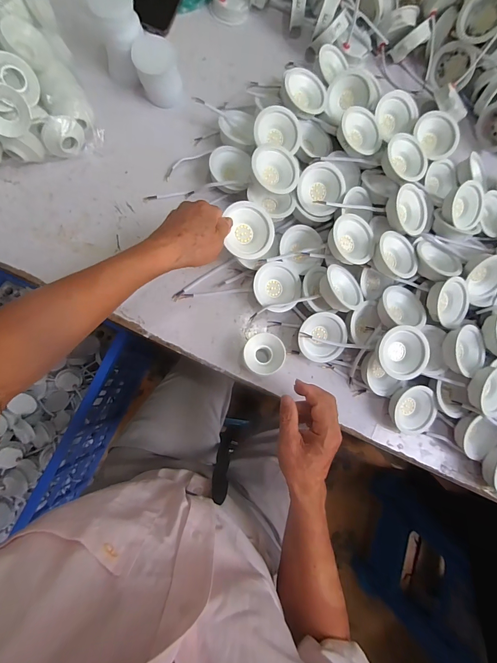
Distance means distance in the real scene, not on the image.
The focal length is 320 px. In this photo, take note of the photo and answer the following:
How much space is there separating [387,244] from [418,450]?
30.5 cm

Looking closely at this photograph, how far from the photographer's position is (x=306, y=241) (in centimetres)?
47.8

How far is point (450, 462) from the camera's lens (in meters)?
0.468

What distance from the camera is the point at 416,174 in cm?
47.5

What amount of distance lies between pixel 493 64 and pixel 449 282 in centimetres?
38.3

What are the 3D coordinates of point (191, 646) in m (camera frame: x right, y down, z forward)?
(-0.037, 0.206, 0.205)

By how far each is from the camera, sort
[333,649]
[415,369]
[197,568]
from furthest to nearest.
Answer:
[415,369] > [333,649] > [197,568]

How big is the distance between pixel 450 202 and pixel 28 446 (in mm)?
1136

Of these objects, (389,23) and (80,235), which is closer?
(80,235)

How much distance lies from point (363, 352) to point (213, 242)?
26.0 cm

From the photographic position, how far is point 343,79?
48.4cm

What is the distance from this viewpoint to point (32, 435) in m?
0.881

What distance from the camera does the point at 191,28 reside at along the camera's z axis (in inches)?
21.59

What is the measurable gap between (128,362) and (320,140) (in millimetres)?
901

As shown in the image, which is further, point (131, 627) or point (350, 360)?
point (350, 360)

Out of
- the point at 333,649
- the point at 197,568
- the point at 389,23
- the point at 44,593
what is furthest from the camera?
the point at 389,23

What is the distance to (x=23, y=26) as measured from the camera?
0.419m

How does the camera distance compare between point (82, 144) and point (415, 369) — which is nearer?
point (415, 369)

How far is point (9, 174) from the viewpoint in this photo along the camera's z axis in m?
0.479

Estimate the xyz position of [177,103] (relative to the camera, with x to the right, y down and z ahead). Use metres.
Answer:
(-0.115, -0.372, 0.521)

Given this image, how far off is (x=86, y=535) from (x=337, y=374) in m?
0.358

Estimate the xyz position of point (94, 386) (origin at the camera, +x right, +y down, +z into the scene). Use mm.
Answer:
(-367, 133, 755)

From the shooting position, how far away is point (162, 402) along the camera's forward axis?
22.91 inches
